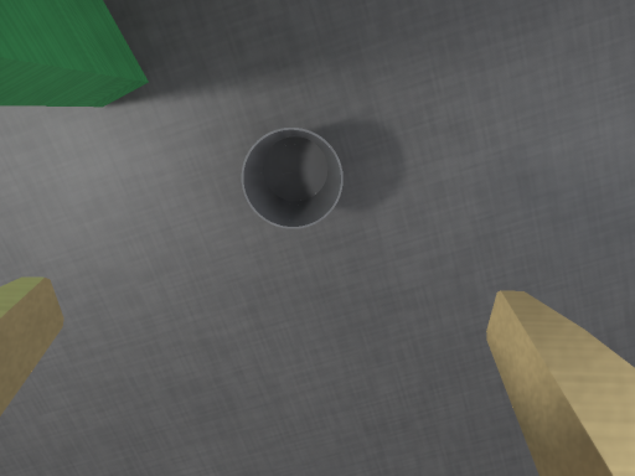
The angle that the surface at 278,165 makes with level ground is 0 deg.
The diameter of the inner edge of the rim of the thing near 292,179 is 4.5cm.
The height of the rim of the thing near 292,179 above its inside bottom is 3.6cm.
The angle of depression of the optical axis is 74 deg.
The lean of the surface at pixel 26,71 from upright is 0 deg.
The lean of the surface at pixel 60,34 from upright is 0 deg.
